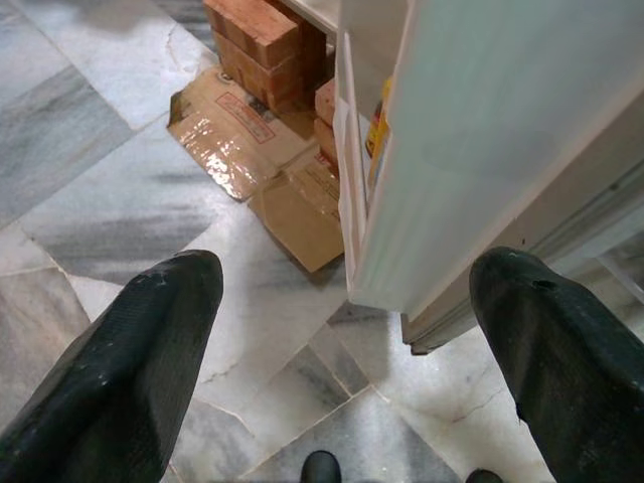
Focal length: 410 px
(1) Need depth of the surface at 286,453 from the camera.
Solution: About 0.658 m.
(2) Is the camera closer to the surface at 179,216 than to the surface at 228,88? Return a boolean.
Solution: True
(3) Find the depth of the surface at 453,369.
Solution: About 0.701 m.
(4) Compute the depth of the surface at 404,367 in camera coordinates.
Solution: About 0.705 m.
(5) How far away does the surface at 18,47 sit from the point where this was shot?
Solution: About 1.035 m.
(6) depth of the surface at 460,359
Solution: About 0.708 m.
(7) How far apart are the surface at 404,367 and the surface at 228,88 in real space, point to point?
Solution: About 0.728 m.
